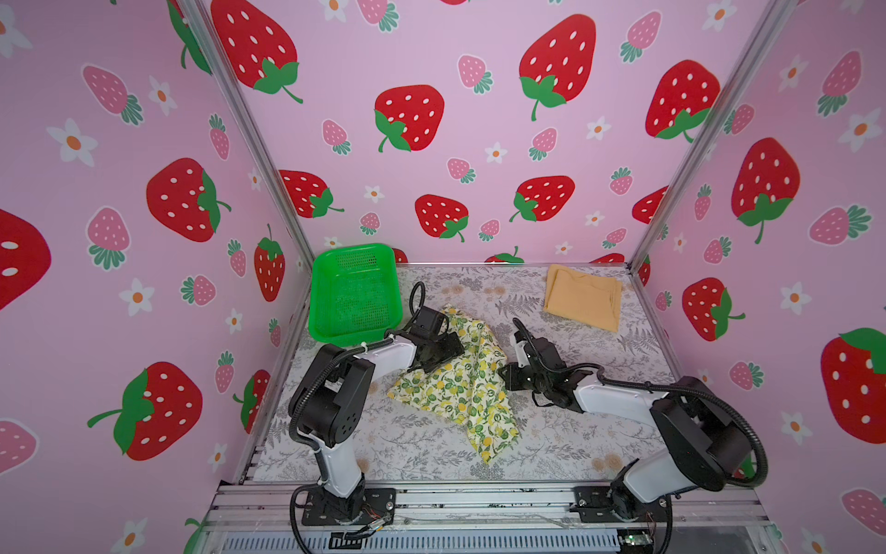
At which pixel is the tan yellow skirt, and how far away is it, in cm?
(595, 300), 112.2 cm
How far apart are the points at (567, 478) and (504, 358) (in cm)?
32.0
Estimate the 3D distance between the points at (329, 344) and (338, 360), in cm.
3.1
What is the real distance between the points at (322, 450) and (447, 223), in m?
0.803
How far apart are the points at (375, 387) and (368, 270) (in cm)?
45.7
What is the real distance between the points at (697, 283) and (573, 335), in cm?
36.7
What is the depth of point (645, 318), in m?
1.097
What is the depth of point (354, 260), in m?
1.186
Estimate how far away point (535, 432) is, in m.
0.865
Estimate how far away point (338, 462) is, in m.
0.567
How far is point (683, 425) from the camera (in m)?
0.459
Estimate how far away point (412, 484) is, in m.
0.794
